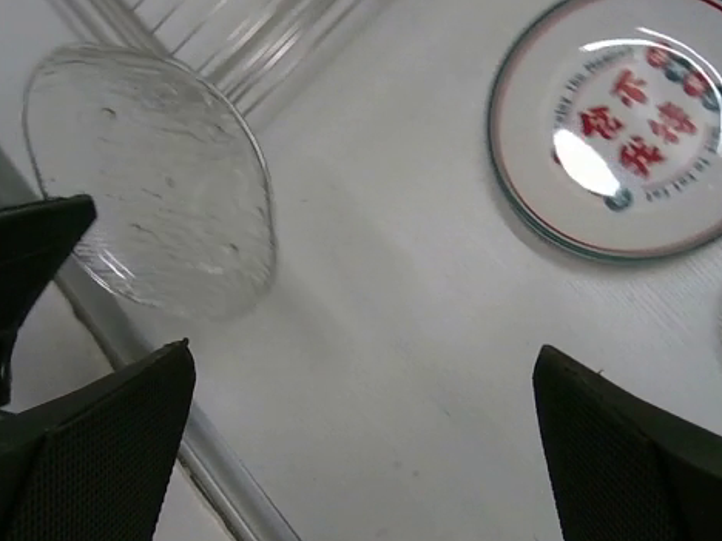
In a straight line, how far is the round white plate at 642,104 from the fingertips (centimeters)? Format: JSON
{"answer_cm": 37}
